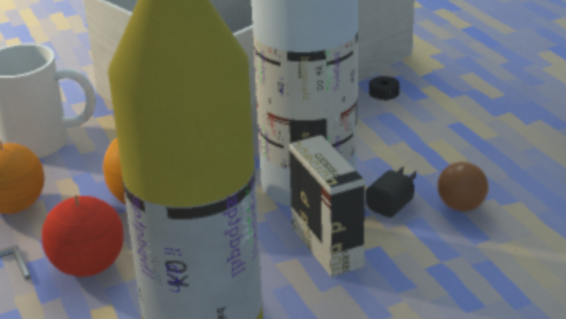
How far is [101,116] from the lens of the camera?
39.43 inches

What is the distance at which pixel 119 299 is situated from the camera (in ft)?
2.48

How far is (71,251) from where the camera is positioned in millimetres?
743

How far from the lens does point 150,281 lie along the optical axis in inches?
25.18

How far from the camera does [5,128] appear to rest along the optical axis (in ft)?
3.00

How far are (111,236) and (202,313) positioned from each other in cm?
14.7

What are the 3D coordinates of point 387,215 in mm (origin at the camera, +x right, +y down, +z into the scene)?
(89, 48, 835)

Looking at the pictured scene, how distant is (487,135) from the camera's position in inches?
37.26

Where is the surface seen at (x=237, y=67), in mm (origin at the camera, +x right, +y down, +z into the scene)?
(-28, -55, 571)

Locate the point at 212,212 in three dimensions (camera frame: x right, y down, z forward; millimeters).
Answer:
(-45, 33, 600)

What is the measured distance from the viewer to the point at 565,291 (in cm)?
75.4

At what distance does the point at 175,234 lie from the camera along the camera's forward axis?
1.986 feet

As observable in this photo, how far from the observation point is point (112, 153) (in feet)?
2.71
